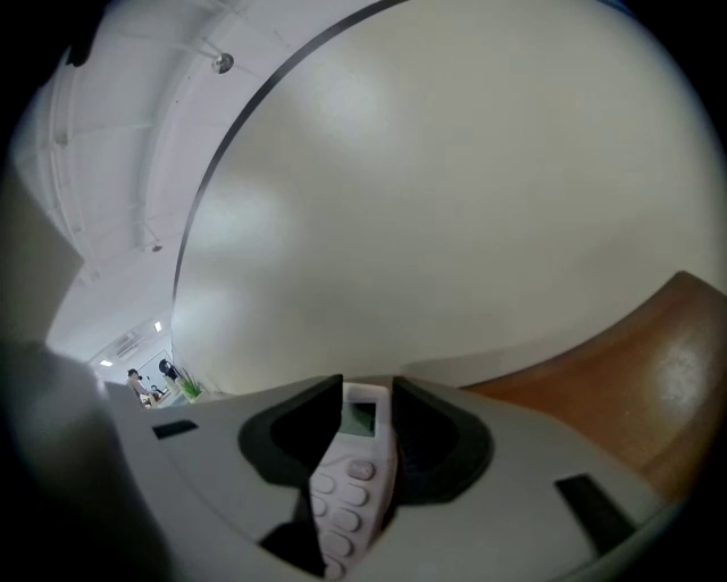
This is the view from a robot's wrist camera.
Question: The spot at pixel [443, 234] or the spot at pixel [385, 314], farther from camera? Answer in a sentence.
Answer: Out of the spot at pixel [443, 234] and the spot at pixel [385, 314], the one further from the camera is the spot at pixel [385, 314].

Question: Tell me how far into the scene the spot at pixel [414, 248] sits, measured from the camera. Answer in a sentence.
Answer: The distance between the lens and the spot at pixel [414, 248] is 0.090 meters.

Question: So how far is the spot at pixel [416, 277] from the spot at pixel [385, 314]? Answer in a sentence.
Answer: Taking depth into account, the spot at pixel [416, 277] and the spot at pixel [385, 314] are 0.029 meters apart.

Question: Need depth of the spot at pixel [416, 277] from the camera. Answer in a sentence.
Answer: The photo places the spot at pixel [416, 277] at a depth of 0.094 meters.

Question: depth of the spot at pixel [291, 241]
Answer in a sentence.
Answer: Along the camera's viewing axis, the spot at pixel [291, 241] is 0.107 meters out.

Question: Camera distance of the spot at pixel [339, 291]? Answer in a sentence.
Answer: From the lens, the spot at pixel [339, 291] is about 0.109 meters away.

